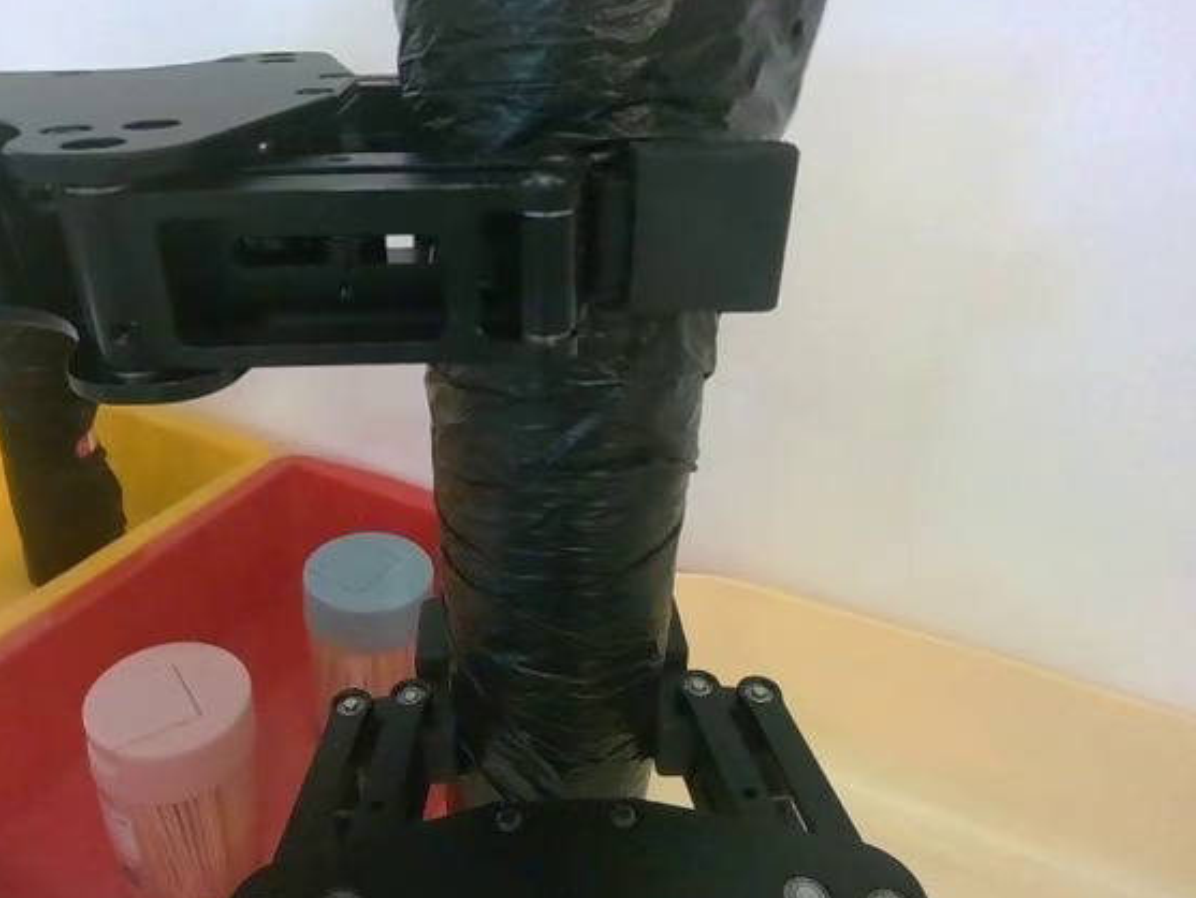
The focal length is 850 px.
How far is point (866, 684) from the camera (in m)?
0.34
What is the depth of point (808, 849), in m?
0.11
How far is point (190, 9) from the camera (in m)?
0.37
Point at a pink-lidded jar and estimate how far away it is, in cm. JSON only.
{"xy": [168, 714], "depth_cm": 25.8}
